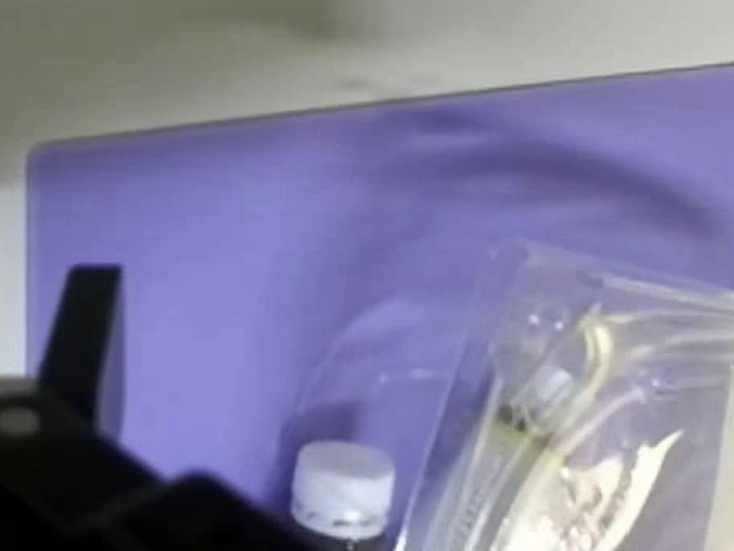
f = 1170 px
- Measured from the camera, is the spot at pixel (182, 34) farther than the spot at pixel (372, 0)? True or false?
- False
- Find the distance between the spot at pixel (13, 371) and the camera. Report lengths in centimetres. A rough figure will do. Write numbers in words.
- Twenty-one centimetres
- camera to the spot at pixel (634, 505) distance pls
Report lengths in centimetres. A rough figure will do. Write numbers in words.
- Thirty-nine centimetres
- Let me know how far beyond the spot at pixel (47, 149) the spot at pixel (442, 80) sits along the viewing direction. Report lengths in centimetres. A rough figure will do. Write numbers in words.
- Seven centimetres
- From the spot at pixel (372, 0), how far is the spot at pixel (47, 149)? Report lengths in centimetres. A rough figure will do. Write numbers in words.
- Eight centimetres
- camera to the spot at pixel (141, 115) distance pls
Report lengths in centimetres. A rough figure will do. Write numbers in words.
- Twenty-two centimetres
